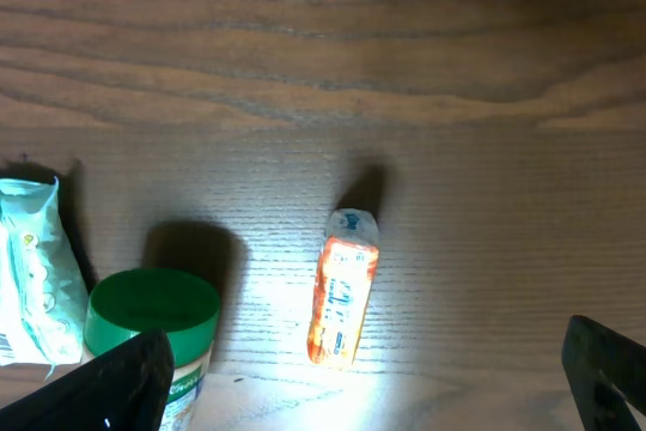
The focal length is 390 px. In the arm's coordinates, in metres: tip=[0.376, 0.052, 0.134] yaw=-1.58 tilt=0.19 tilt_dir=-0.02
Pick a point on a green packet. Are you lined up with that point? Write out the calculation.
Green packet: pixel (34, 298)
Spot straight below the gripper: (359, 239)
Offset right in the picture: about -0.187 m
Offset up in the picture: about -0.046 m
Picture right, in the arm's axes = (cos(yaw), sin(yaw)) = (cos(-1.58), sin(-1.58)) = (-0.009, -1.000)
Picture up, in the arm's axes = (-sin(yaw), cos(yaw)) = (1.000, -0.009)
Move = offset right * picture right + offset up * picture up = -0.187 * (-0.009, -1.000) + (-0.046) * (1.000, -0.009) = (-0.044, 0.187) m
Goal = tip + move = (0.376, 0.052) + (-0.044, 0.187) = (0.332, 0.239) m
Distance to move = sqrt((-0.044)^2 + 0.187^2) = 0.192 m
Lined up (within 0.02 m)? 0.192 >= 0.02, so no
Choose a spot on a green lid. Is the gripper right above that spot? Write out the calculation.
Green lid: pixel (142, 299)
Spot straight below the gripper: (359, 239)
Offset right in the picture: about -0.116 m
Offset up in the picture: about -0.039 m
Picture right, in the arm's axes = (cos(yaw), sin(yaw)) = (cos(-1.58), sin(-1.58)) = (-0.009, -1.000)
Picture up, in the arm's axes = (-sin(yaw), cos(yaw)) = (1.000, -0.009)
Move = offset right * picture right + offset up * picture up = -0.116 * (-0.009, -1.000) + (-0.039) * (1.000, -0.009) = (-0.038, 0.116) m
Goal = tip + move = (0.376, 0.052) + (-0.038, 0.116) = (0.338, 0.168) m
Distance to move = sqrt((-0.038)^2 + 0.116^2) = 0.122 m
Lined up (within 0.02 m)? 0.122 >= 0.02, so no
